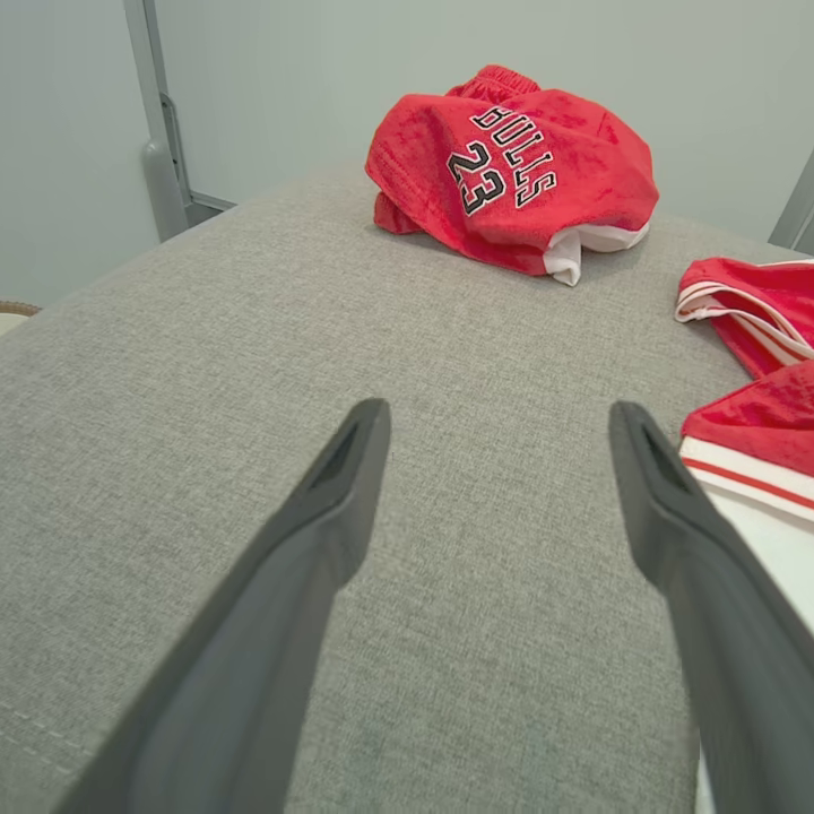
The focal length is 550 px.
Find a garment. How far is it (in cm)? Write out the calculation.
Location: (510, 167)
Edges: (379, 127), (650, 216)
Size in the image = √((650 − 379)² + (216 − 127)²) = 285 px
Actual size ≈ 16.9 cm
Distance = focal length × actual size ÷ size in the image = 550 × 16.9 ÷ 285 = 32.6 cm
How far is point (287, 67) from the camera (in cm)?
81.5
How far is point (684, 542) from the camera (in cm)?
7.5
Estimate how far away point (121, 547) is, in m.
0.186
